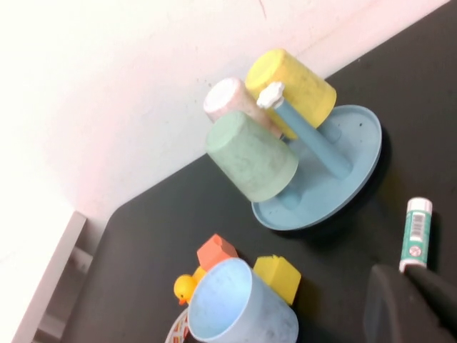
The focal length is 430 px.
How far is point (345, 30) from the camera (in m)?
0.547
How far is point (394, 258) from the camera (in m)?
0.351
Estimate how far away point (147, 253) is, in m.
0.653
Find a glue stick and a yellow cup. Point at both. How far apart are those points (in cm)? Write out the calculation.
Glue stick: at (415, 250), depth ≈ 32.0 cm
Yellow cup: at (308, 93), depth ≈ 41.3 cm
Difference in the image plane ≈ 14.7 cm
Depth difference = 41.3 − 32.0 = 9.3 cm
Total distance = √(difference in the image plane² + depth difference²) = √(14.7² + 9.3²) = 17.4 cm
